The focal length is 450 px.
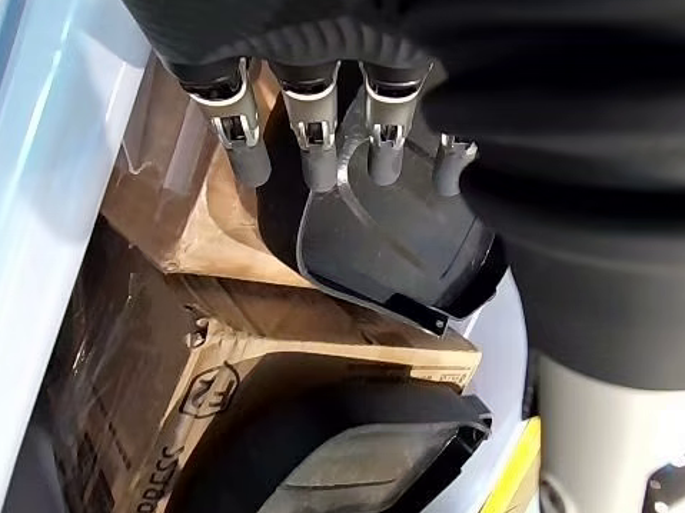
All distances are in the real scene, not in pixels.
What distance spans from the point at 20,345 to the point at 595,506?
151 millimetres

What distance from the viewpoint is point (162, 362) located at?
256 mm

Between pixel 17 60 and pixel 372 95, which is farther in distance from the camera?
pixel 372 95

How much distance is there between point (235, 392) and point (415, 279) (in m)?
0.201

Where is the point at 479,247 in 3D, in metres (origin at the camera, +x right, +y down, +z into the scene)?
(0.142, -0.008, 0.463)

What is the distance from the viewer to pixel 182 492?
0.256 m

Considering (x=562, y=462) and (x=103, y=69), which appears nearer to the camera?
(x=562, y=462)

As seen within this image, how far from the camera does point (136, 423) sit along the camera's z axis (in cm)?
26.2

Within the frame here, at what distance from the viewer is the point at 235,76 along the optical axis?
12.5 cm

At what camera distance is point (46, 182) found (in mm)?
126

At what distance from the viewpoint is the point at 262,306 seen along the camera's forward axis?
11.74 inches

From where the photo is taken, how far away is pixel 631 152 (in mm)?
46

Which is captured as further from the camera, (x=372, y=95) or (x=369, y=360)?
(x=369, y=360)

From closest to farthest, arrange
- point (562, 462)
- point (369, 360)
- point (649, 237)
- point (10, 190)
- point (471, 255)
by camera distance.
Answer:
point (649, 237) < point (562, 462) < point (10, 190) < point (369, 360) < point (471, 255)

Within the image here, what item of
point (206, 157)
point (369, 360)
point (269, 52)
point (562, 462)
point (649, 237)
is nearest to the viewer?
point (649, 237)

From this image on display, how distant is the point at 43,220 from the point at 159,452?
0.563ft

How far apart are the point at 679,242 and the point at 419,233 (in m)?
0.347

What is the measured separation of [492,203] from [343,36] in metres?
0.043

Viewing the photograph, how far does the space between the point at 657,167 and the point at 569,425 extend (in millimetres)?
39

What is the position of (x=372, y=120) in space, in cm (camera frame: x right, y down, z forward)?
(1.1, -4.9, 16.3)

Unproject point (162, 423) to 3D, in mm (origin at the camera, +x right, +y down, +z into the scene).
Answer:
(-100, 93, 245)

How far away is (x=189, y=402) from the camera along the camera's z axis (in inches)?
9.79

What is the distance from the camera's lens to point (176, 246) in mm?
249
